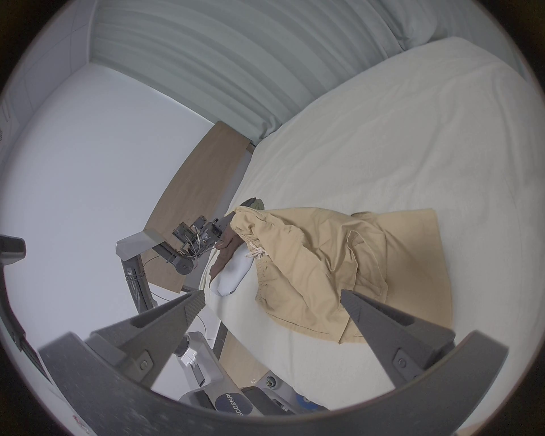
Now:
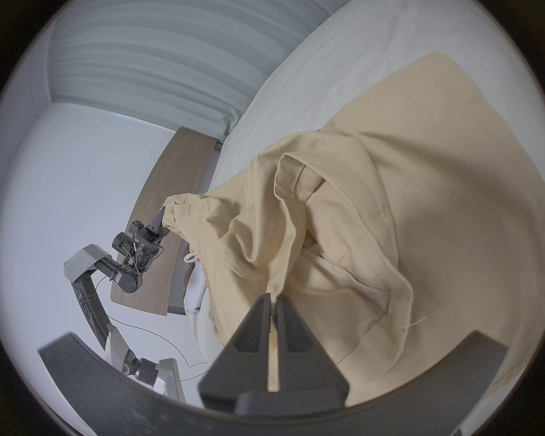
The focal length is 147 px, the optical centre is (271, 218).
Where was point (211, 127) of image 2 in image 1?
[249, 129]
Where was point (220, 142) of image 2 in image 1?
[254, 144]
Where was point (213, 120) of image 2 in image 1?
[252, 123]
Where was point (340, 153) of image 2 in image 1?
[375, 239]
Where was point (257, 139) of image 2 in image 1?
[309, 174]
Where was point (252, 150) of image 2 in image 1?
[303, 182]
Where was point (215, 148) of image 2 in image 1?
[248, 148]
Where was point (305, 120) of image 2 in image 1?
[357, 191]
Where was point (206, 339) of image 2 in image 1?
[243, 316]
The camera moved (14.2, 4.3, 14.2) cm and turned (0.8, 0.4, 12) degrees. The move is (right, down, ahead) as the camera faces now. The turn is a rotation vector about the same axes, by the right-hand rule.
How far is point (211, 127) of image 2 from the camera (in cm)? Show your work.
Same point in image 1: (249, 129)
Lens distortion: too large to triangulate
Estimated depth ≈ 113.4 cm
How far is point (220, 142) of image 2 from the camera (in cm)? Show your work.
Same point in image 1: (254, 144)
Lens distortion: too large to triangulate
Estimated depth ≈ 128.5 cm
